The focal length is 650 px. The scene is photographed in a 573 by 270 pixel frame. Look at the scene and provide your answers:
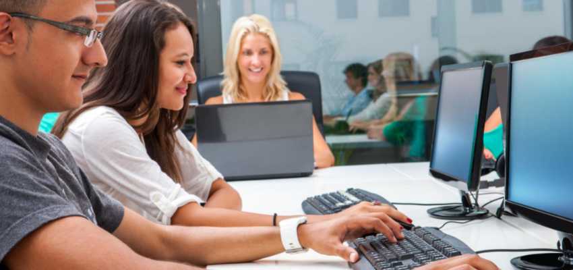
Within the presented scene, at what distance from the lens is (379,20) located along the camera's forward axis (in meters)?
4.52

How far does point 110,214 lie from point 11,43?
1.56ft

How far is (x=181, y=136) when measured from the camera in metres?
2.15

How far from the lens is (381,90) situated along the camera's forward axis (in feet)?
15.2

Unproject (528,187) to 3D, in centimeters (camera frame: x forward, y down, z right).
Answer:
(119, 10, 44)

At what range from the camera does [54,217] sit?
0.84 m

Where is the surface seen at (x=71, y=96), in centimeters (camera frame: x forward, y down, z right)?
(95, -6, -32)

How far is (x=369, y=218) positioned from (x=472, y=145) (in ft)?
1.20

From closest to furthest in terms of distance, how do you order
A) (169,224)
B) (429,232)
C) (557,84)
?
(557,84)
(429,232)
(169,224)

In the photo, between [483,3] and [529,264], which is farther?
[483,3]

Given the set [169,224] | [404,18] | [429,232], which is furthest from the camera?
[404,18]

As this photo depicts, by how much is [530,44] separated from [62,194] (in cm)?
428

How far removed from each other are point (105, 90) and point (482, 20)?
11.5 ft

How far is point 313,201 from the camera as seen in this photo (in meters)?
1.88

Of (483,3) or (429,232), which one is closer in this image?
(429,232)

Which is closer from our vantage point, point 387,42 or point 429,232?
point 429,232

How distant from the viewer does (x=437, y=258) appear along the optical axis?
42.4 inches

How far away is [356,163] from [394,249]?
11.6ft

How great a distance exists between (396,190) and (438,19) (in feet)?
8.79

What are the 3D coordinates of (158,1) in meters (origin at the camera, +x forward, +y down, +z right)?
(1.85, -0.38, -0.37)

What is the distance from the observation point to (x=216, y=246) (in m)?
1.31

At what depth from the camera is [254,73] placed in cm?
350

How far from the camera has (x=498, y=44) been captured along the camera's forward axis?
4.60 meters
